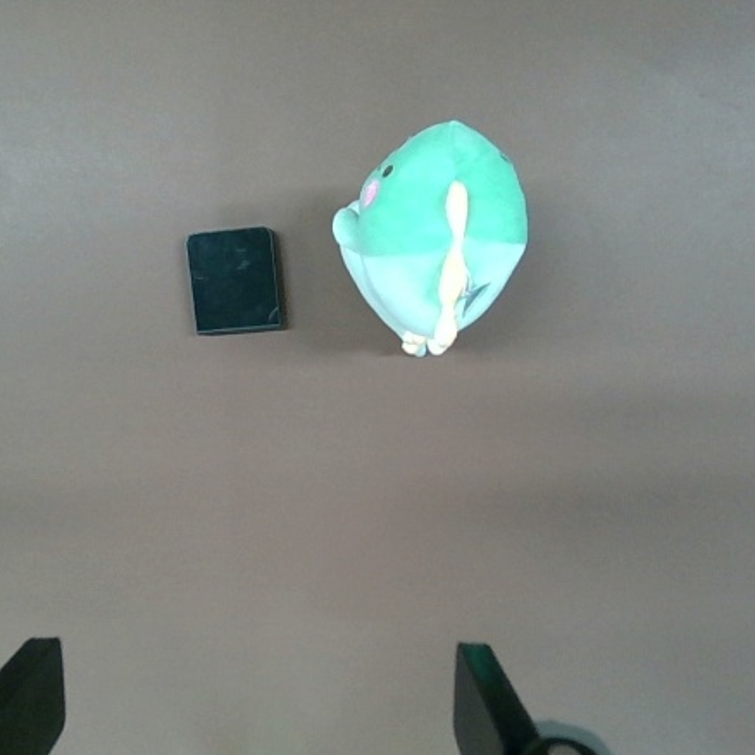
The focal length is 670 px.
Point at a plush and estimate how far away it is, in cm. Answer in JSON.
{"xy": [433, 233], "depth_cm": 37.9}
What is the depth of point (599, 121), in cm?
52.4
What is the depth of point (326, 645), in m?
0.645
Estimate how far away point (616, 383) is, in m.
0.572
